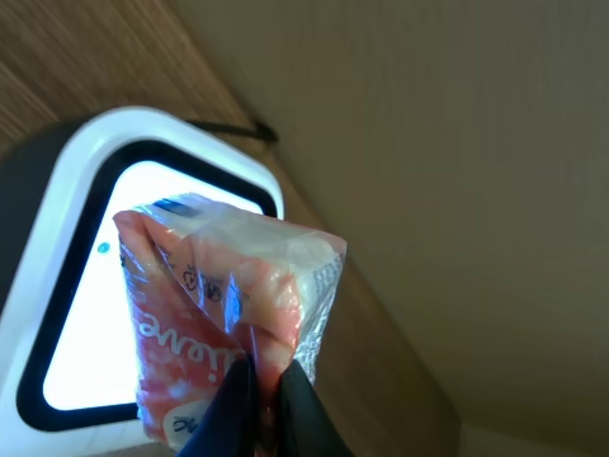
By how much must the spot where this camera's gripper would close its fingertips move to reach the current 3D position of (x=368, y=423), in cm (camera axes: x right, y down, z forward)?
(7.3, 16.2, 32.7)

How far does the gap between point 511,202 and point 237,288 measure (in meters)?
0.24

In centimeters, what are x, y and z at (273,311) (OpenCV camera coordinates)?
(-0.7, 1.7, 8.4)

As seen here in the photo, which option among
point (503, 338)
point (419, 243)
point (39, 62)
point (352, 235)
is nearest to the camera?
point (39, 62)

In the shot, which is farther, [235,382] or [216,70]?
[216,70]

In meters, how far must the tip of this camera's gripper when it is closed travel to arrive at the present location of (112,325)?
0.05

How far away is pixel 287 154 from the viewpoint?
30.0 centimetres

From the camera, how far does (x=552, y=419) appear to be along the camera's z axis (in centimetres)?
56.7

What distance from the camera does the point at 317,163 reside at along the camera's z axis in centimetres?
29.8

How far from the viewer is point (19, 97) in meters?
0.16

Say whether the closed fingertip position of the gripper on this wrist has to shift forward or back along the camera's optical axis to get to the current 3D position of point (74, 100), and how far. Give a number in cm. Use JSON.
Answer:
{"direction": "forward", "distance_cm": 8.1}

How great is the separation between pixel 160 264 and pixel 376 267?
31.7 centimetres

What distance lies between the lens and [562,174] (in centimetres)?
24.3

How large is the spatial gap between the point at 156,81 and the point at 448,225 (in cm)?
22.1

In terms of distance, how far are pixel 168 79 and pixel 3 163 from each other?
0.10 meters

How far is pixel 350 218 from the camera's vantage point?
1.126 feet

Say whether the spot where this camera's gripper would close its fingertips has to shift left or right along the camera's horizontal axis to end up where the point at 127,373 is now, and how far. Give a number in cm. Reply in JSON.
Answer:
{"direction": "left", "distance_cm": 4.5}

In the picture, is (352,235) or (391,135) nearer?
(391,135)

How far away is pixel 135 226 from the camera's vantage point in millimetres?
95

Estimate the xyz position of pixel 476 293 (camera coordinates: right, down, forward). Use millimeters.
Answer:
(150, 58, 377)

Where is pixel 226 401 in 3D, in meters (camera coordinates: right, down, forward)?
(-0.014, 0.030, 0.070)

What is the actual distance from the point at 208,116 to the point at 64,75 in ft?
0.29

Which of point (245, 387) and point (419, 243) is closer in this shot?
point (245, 387)

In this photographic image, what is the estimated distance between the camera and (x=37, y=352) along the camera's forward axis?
9.8cm

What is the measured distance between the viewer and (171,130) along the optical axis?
4.31 inches

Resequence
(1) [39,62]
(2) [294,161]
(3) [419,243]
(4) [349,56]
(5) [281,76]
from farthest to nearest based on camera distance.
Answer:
1. (3) [419,243]
2. (2) [294,161]
3. (5) [281,76]
4. (4) [349,56]
5. (1) [39,62]

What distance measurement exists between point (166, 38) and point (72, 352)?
7.15 inches
